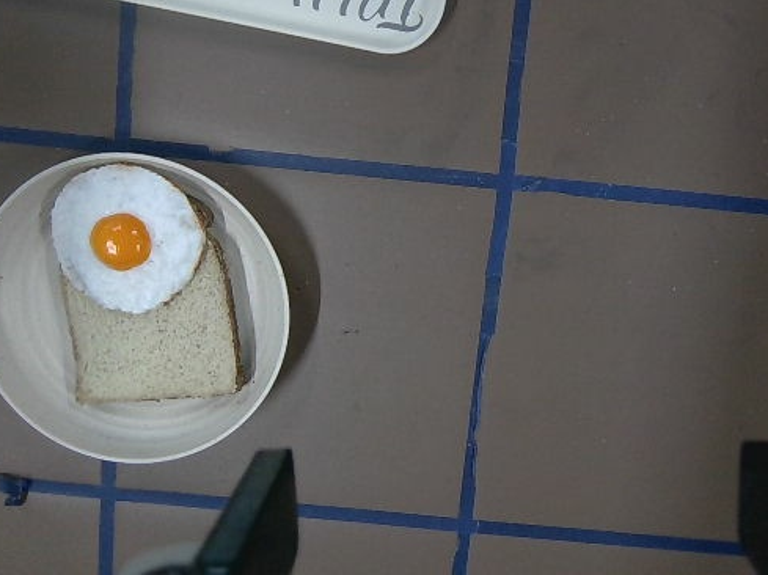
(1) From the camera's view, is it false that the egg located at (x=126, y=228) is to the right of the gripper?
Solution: Yes
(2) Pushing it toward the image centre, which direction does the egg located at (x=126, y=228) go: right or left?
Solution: Right
